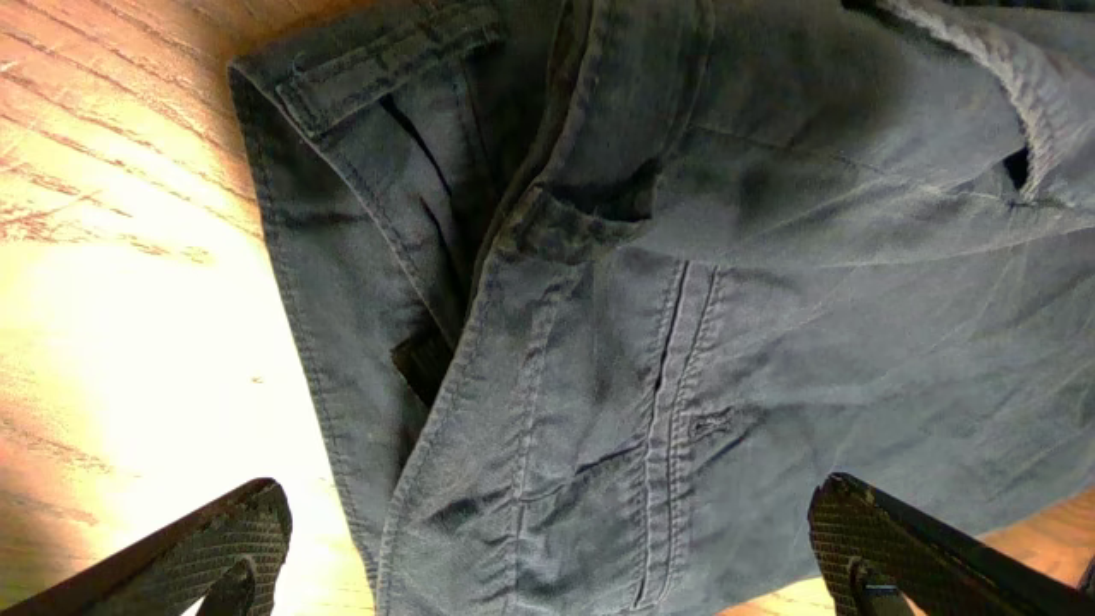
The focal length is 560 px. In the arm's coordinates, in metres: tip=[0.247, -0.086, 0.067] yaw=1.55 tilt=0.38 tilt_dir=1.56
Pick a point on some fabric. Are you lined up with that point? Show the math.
Fabric: pixel (716, 211)
Spot straight below the gripper: (478, 374)
Offset right in the image ~ 0.067 m
Offset up in the image ~ 0.032 m
Image right, in the arm's axes = (cos(yaw), sin(yaw)) = (cos(1.55), sin(1.55)) = (0.021, 1.000)
Image up, in the arm's axes = (-sin(yaw), cos(yaw)) = (-1.000, 0.021)
Move = offset right * image right + offset up * image up = 0.067 * (0.021, 1.000) + 0.032 * (-1.000, 0.021) = (-0.031, 0.068) m
New position = tip + move = (0.247, -0.086) + (-0.031, 0.068) = (0.216, -0.018) m
Distance to move = sqrt((-0.031)**2 + 0.068**2) = 0.075 m
Lined up (within 0.02 m)? 0.075 >= 0.02, so no
